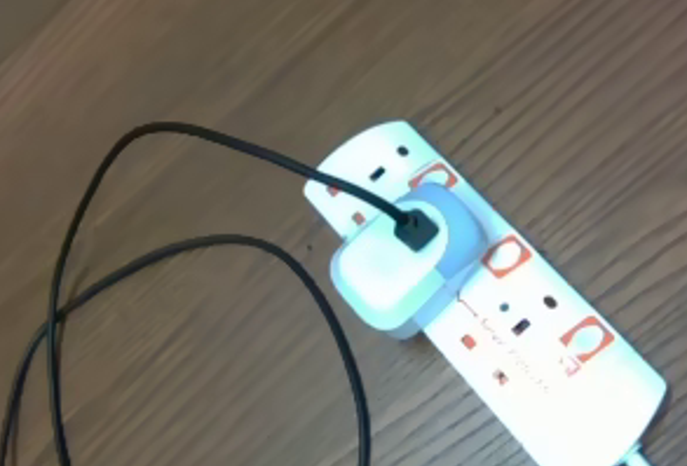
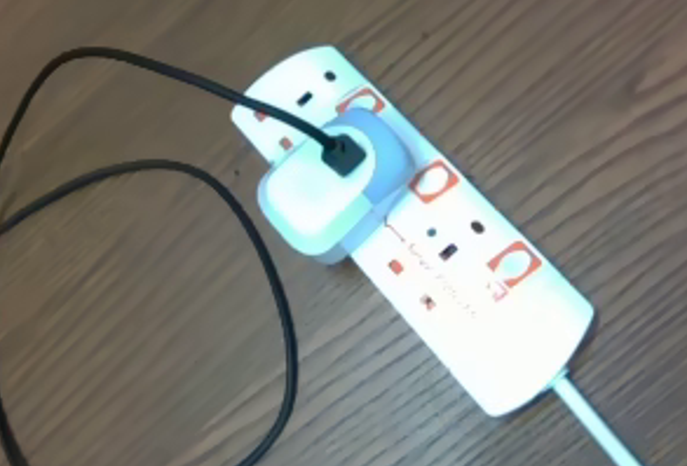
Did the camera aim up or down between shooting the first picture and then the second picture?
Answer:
down
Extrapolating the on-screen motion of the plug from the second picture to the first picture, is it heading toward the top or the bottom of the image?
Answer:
the bottom
